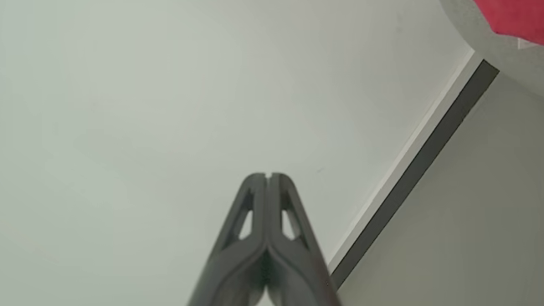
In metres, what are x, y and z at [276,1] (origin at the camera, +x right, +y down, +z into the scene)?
(0.005, -0.179, 0.471)

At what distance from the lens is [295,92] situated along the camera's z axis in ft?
1.799

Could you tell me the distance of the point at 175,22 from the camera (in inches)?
18.72

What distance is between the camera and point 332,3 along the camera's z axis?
0.485m

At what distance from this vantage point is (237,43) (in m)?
0.500

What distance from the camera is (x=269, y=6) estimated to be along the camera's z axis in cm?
47.4

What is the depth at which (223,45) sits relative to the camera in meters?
0.500

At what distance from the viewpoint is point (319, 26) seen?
498mm

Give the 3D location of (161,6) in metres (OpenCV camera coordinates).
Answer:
(-0.129, -0.170, 0.463)

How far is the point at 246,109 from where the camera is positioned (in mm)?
557

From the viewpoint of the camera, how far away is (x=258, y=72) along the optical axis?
52.6 centimetres
